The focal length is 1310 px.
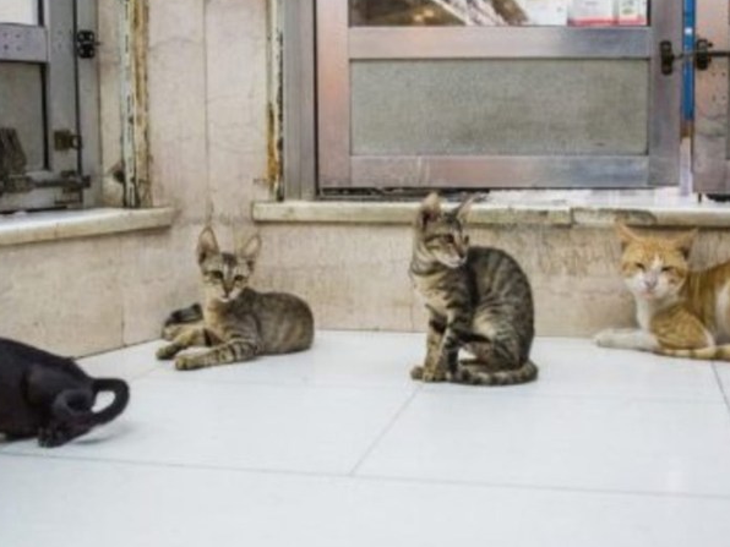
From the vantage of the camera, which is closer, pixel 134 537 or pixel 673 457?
pixel 134 537

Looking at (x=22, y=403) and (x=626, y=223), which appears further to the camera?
(x=626, y=223)

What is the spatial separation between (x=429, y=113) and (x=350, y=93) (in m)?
0.29

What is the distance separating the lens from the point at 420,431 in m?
3.16

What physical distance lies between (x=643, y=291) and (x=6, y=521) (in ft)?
7.61

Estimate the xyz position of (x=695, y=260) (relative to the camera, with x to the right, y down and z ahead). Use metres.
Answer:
(1.09, -0.04, 4.42)

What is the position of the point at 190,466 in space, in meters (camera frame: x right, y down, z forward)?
(-0.38, 0.42, 2.81)

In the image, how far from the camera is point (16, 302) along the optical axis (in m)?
3.83

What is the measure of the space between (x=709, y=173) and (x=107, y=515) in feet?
9.42

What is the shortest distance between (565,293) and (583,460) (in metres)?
1.66

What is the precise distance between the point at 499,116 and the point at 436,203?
104 centimetres

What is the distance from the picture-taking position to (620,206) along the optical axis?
447 centimetres

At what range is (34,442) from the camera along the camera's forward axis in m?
3.02

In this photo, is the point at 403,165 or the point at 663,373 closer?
the point at 663,373

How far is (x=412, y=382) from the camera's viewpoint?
148 inches

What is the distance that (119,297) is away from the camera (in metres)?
4.30

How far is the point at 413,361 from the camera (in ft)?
13.3

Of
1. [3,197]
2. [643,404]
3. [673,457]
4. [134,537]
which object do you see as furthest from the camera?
[3,197]

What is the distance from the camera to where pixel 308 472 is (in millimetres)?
2767

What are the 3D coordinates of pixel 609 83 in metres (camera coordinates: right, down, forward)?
(0.85, -0.66, 4.69)

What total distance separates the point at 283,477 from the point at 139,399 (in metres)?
0.91

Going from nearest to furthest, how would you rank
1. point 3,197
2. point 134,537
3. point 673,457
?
point 134,537 → point 673,457 → point 3,197

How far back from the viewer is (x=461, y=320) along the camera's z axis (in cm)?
379
